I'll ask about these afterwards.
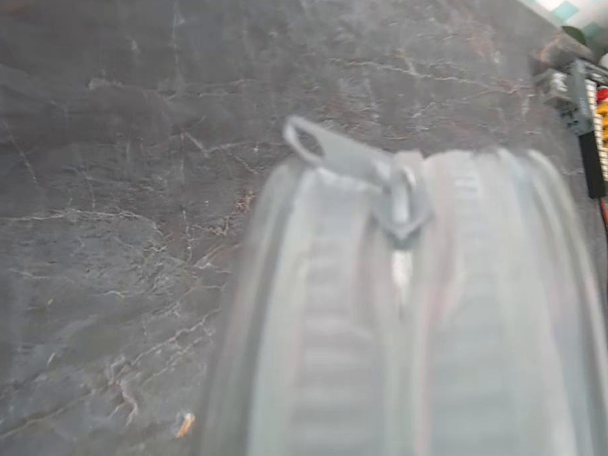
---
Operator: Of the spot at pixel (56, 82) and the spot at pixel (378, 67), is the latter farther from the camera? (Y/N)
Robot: Y
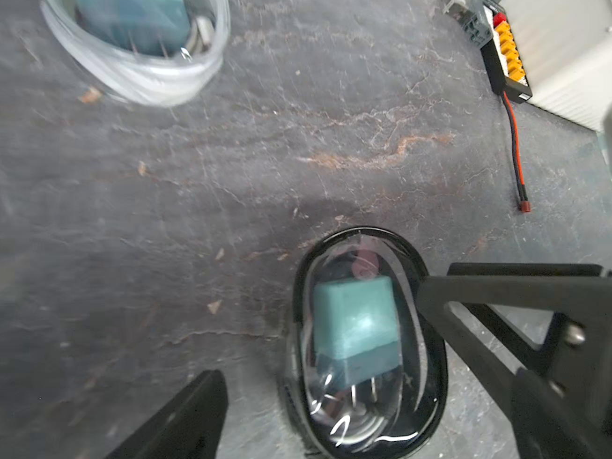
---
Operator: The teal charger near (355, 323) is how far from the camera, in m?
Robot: 0.152 m
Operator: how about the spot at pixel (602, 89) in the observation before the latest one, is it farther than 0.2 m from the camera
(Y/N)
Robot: Y
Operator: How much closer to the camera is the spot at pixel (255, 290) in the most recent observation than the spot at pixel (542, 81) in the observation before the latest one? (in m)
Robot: 0.204 m
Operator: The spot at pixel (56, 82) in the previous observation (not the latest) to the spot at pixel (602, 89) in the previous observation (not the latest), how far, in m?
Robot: 0.469 m
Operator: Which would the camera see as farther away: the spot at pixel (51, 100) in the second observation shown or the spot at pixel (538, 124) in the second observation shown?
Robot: the spot at pixel (538, 124) in the second observation shown
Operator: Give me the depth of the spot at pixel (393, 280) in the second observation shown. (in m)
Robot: 0.170 m
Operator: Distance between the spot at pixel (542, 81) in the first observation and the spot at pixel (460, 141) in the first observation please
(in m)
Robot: 0.136 m
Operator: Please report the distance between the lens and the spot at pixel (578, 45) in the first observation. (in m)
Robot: 0.442 m
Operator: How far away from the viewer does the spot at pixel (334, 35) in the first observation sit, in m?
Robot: 0.290 m
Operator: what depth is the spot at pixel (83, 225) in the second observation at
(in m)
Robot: 0.156 m
